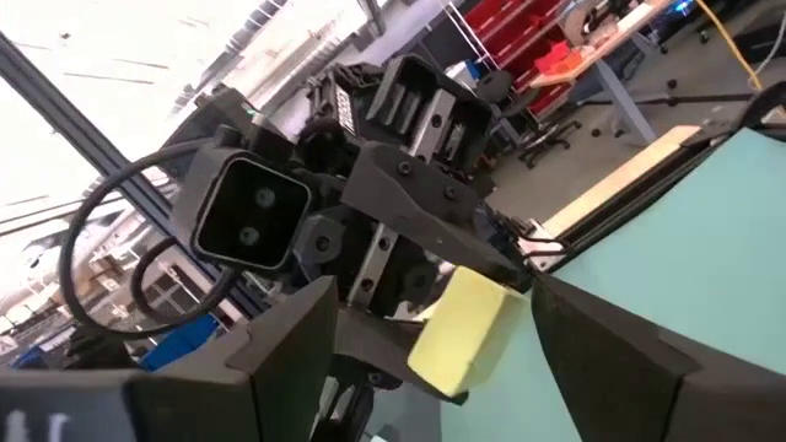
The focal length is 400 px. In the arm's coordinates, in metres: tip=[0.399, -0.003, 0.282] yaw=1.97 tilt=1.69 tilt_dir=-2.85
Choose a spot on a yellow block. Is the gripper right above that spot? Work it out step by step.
Yellow block: pixel (466, 329)
Spot straight below the gripper: (464, 327)
Error right in the picture: about -0.001 m
Error up in the picture: about 0.000 m
Picture right, in the arm's axes = (cos(yaw), sin(yaw)) = (cos(1.97), sin(1.97)) = (-0.389, 0.921)
Picture up, in the arm's axes = (-sin(yaw), cos(yaw)) = (-0.921, -0.389)
Move = error right * picture right + error up * picture up = -0.001 * (-0.389, 0.921) + 0.000 * (-0.921, -0.389) = (0.000, -0.001) m
New position = tip + move = (0.399, -0.003) + (0.000, -0.001) = (0.399, -0.004) m
Distance to move = sqrt(0.000^2 + (-0.001)^2) = 0.001 m
Lined up (within 0.02 m)? 0.001 < 0.02, so yes
